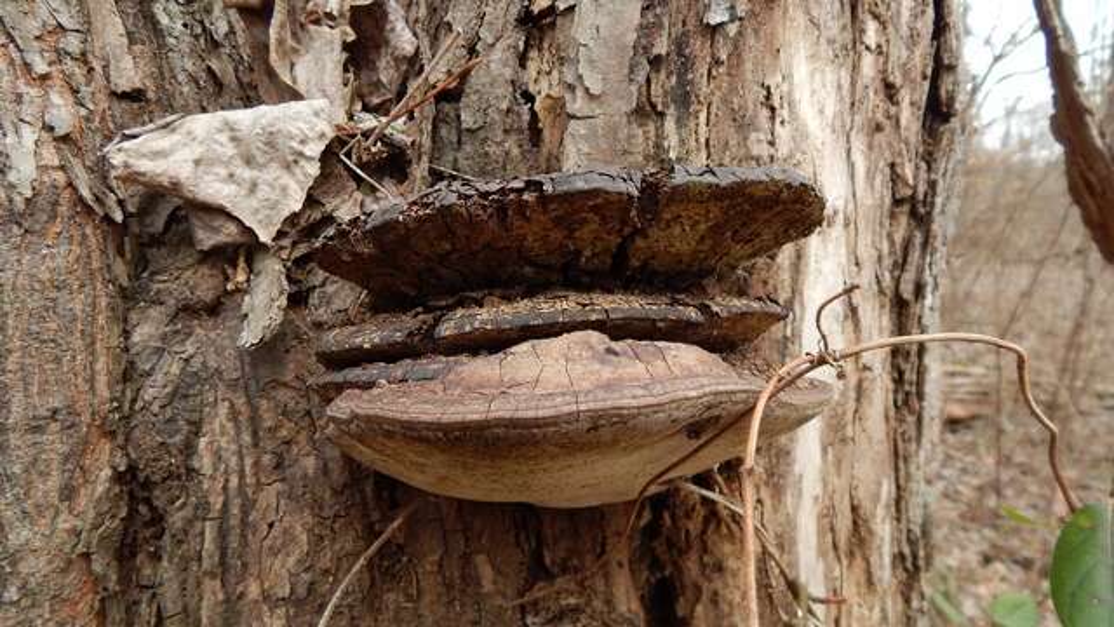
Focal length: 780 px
deeper of the dark brown fungus cap at (573, 230) and the curled dry leaf at (234, 161) - the curled dry leaf
length estimate for the dark brown fungus cap at (573, 230) - 6.2 inches
the curled dry leaf at (234, 161) to the dark brown fungus cap at (573, 230) dist - 6.2 inches
